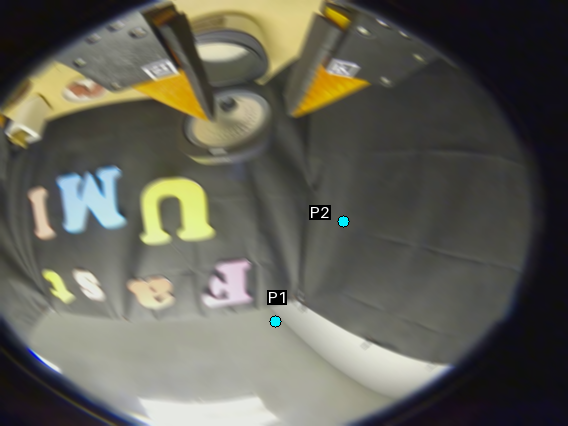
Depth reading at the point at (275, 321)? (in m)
2.473 metres

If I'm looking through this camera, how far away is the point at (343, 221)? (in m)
0.902 metres

